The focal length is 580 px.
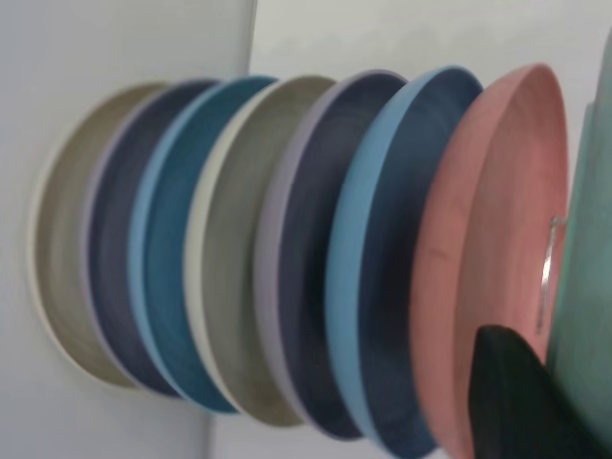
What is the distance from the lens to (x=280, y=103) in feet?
0.947

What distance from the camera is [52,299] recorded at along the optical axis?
0.313 meters

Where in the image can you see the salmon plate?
(497, 249)

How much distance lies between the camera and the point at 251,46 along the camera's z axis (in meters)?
0.483

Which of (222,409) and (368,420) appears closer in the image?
(368,420)

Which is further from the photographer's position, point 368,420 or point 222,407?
point 222,407

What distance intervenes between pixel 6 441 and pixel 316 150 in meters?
0.223

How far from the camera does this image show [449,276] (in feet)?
0.711

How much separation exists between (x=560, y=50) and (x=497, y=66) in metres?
0.041

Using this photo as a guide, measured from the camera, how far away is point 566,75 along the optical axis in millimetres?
397

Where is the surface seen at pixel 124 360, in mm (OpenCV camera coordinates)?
(-96, 63, 301)

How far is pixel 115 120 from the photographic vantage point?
33.5 centimetres

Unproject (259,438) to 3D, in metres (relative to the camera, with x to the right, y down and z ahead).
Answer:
(-0.042, 0.159, 0.463)

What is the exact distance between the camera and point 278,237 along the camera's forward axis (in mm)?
242

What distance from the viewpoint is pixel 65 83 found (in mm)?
321

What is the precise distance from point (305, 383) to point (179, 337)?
0.066m

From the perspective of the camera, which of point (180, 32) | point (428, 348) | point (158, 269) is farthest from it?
point (180, 32)

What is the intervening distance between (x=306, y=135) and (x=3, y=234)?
0.165 meters
